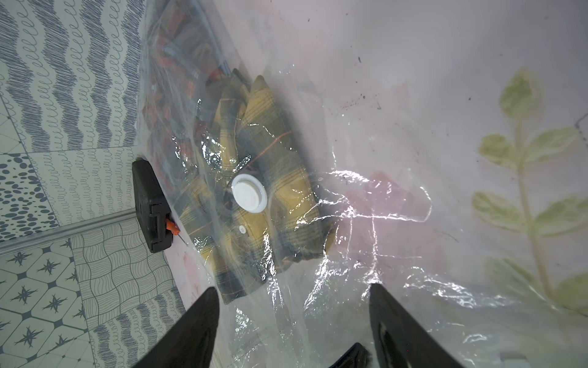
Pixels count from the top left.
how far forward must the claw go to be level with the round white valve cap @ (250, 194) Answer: 15.8 centimeters
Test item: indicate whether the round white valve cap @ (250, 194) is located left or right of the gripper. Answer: Left
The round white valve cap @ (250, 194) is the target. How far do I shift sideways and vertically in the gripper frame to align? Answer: 5.3 centimeters left, 4.1 centimeters down
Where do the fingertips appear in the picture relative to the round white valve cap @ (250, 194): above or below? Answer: Below
